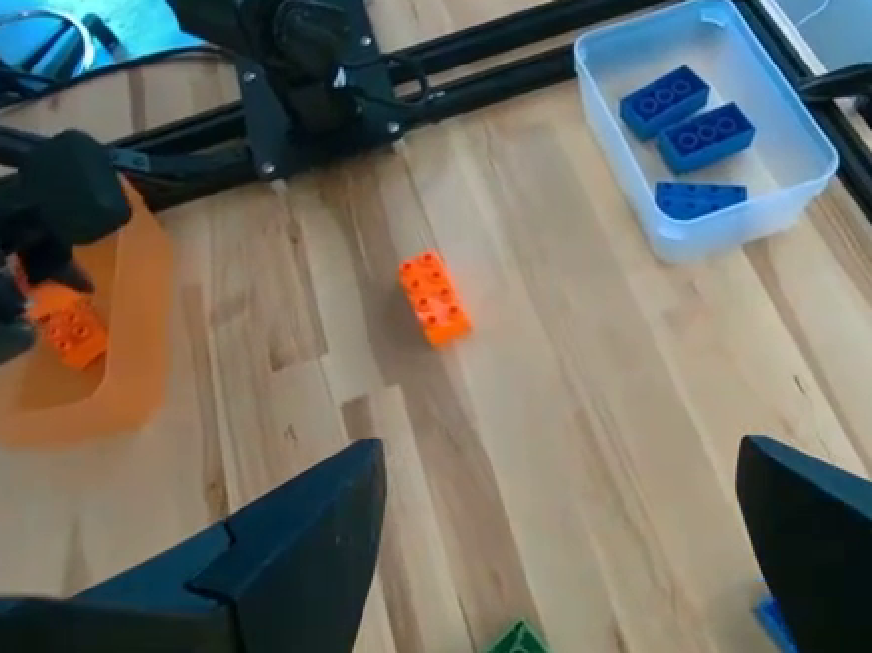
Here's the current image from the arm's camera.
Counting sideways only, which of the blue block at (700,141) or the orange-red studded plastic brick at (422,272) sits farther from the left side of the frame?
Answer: the blue block
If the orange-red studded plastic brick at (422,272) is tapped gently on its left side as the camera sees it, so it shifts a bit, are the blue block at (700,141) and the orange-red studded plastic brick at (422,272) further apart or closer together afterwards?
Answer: closer together
